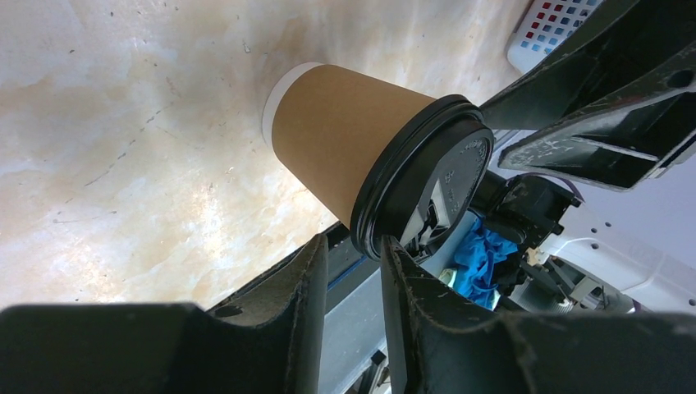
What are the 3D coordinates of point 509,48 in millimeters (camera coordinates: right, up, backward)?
(186, 178, -421)

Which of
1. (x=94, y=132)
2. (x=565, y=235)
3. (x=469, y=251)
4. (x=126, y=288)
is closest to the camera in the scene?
(x=94, y=132)

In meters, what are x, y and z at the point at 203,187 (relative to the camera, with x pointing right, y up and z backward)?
(-0.082, 0.005, -0.193)

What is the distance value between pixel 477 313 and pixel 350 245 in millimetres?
315

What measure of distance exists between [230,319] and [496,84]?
0.48 m

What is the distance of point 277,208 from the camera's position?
0.832 feet

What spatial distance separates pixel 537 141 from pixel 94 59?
0.19 meters

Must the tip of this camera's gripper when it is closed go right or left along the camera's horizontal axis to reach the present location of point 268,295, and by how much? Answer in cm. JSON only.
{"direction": "left", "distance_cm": 2.0}

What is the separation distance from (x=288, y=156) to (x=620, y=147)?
6.74 inches

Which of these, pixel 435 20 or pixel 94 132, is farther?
pixel 435 20

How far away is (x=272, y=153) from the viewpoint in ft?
0.72

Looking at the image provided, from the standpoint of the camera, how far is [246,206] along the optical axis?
22.7 centimetres

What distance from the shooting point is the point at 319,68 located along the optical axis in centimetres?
18.8

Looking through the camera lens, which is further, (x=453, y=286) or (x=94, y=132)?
(x=453, y=286)

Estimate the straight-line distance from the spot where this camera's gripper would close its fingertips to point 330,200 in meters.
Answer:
0.03

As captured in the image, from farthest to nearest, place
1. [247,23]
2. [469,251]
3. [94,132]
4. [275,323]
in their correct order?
1. [469,251]
2. [247,23]
3. [94,132]
4. [275,323]

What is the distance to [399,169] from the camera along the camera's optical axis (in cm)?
13.9

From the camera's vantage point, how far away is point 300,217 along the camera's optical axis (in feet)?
0.93

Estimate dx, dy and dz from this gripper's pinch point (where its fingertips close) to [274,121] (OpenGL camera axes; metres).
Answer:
(-0.042, 0.059, -0.037)

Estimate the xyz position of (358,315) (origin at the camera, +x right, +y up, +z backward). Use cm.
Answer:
(0.7, -17.8, -53.3)

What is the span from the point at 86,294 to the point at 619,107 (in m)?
0.27

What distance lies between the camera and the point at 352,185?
0.15m

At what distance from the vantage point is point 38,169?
5.10 inches

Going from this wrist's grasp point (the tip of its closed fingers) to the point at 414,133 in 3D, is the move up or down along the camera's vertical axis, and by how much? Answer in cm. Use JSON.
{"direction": "up", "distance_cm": 4.4}

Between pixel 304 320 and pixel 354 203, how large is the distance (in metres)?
0.08

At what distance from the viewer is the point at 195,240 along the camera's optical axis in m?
0.21

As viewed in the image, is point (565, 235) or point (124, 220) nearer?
point (124, 220)
